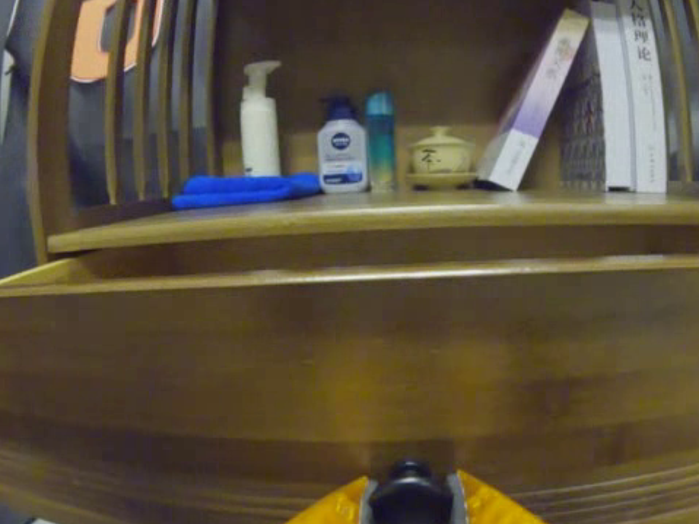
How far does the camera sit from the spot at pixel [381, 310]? Around 12.7 centimeters
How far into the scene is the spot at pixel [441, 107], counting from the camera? Around 57.8 centimeters
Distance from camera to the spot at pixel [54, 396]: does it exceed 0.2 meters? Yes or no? No
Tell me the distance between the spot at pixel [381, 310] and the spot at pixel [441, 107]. Around 52.6 centimeters
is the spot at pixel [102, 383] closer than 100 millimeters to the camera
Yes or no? No
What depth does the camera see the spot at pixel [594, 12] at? Around 37.4 centimeters
